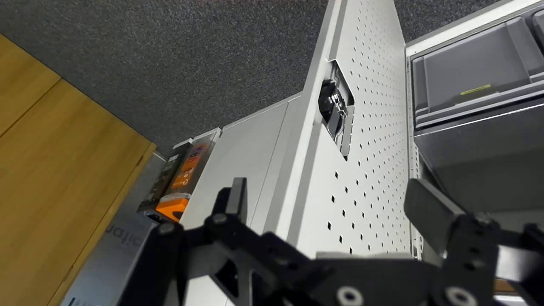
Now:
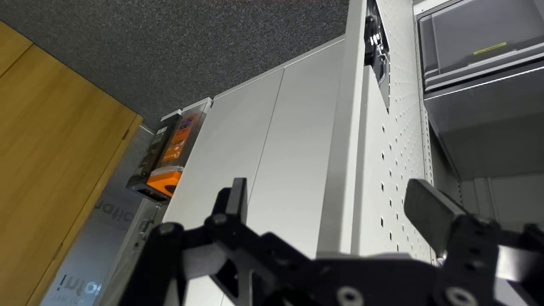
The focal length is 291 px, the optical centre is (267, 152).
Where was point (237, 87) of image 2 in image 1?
[245, 119]
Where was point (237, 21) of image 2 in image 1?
[244, 59]
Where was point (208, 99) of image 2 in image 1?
[217, 129]
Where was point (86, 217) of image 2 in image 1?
[97, 240]
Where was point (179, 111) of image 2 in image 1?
[190, 140]
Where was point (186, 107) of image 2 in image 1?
[197, 136]
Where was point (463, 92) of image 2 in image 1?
[450, 131]
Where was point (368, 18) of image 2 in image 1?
[326, 81]
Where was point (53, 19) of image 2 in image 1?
[80, 57]
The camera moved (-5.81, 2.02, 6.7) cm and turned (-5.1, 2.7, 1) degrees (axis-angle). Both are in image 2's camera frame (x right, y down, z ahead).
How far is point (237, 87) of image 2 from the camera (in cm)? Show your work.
Same point in image 1: (245, 119)
Lens distortion: small
Without the rotation = (245, 119) rotated by (5.1, -2.7, -1) degrees = (230, 93)
Parallax in x = 230 - 237 = -7 px, too small to triangulate
Depth ≈ 194.8 cm
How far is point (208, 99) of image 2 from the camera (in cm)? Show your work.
Same point in image 1: (217, 129)
Lens distortion: small
Without the rotation = (217, 129) rotated by (5.1, -2.7, -1) degrees = (201, 103)
Parallax in x = 201 - 208 = -7 px, too small to triangulate
Depth ≈ 212.1 cm
